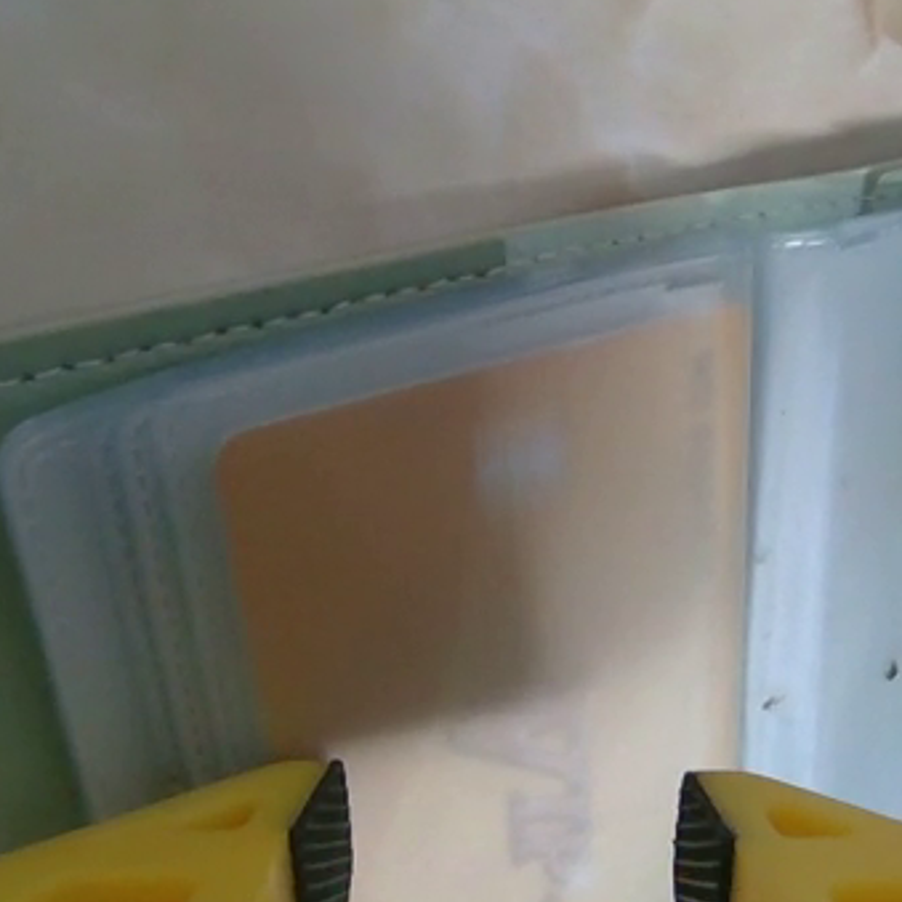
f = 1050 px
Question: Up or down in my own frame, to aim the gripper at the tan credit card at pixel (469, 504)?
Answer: Up.

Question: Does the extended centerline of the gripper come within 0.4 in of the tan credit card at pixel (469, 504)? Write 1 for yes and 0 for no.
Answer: 0

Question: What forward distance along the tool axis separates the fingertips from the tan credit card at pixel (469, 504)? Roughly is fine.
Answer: 2 cm.

